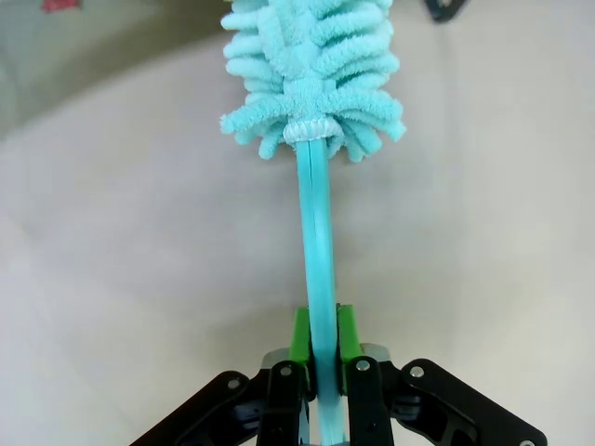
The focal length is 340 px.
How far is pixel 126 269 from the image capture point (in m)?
0.189

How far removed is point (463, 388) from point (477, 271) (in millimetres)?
110

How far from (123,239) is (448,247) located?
19.2 centimetres

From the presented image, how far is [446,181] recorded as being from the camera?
0.572ft

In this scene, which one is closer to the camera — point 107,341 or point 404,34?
point 404,34

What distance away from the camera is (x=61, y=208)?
0.187 m

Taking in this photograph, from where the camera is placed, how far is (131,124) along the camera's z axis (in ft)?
0.588

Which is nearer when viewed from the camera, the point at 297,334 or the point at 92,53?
the point at 297,334

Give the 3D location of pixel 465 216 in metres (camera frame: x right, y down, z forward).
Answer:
(0.093, -0.007, 0.176)

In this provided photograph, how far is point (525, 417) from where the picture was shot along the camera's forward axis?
0.619 ft

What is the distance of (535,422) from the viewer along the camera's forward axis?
18.9 centimetres

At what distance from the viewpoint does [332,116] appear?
113 mm

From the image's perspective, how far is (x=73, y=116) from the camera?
0.180 metres

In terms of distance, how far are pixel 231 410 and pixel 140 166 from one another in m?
0.148

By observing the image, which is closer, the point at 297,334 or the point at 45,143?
the point at 297,334

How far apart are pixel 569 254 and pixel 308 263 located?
0.185 meters

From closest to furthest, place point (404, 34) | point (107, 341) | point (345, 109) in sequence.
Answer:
point (345, 109) < point (404, 34) < point (107, 341)

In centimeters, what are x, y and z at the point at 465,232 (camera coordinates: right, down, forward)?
(9.3, 0.2, 17.7)

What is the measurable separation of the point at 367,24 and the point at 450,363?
0.190 meters

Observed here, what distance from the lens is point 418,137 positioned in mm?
173

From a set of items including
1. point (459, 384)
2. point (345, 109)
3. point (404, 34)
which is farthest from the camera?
point (404, 34)

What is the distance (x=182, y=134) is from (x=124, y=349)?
0.145m

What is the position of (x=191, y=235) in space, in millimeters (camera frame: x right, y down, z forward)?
(-61, 4, 184)
